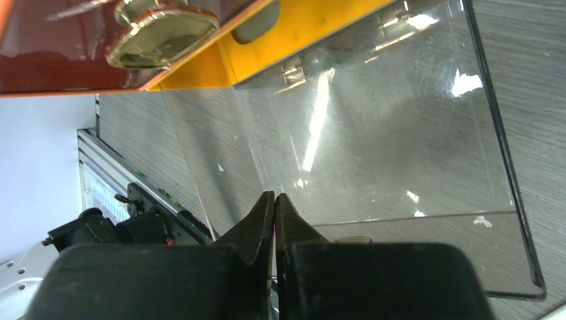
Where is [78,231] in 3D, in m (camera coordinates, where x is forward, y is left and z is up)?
(0.369, 0.260, -0.088)

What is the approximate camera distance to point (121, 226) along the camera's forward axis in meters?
0.42

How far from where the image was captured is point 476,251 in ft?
0.72

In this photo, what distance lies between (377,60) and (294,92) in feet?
0.27

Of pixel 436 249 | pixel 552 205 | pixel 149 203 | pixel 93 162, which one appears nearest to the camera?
pixel 436 249

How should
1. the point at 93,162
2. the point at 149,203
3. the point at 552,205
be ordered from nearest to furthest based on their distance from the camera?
the point at 552,205 → the point at 149,203 → the point at 93,162

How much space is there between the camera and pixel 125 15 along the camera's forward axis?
8.9cm

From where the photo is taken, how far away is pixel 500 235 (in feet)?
0.68

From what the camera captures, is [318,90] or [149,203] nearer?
[318,90]

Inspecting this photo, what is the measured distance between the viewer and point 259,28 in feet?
0.63

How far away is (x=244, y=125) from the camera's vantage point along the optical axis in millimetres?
328

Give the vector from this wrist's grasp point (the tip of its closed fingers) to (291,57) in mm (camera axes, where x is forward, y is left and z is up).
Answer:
(49, -11, 91)

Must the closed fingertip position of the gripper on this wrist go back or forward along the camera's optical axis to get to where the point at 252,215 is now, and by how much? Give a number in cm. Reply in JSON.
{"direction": "back", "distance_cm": 4.1}

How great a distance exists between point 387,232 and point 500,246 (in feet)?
0.27

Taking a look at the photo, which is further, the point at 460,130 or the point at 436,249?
the point at 460,130

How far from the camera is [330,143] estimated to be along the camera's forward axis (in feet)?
0.89

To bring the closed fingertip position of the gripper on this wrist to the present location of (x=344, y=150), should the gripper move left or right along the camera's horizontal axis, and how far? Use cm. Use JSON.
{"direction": "right", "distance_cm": 6.2}

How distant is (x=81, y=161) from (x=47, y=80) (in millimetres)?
612

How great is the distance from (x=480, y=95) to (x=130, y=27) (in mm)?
214

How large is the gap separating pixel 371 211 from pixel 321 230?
2.39 inches

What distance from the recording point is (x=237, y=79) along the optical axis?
8.54 inches

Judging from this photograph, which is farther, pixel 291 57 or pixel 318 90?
pixel 318 90

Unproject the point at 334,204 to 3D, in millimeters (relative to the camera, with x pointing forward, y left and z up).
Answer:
(284, -54, -40)

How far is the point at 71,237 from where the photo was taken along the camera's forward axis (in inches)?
14.33

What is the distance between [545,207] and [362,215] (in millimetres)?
129

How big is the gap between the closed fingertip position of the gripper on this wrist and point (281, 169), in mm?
163

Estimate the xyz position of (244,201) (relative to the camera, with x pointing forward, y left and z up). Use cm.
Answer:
(35.8, 4.3, -4.7)
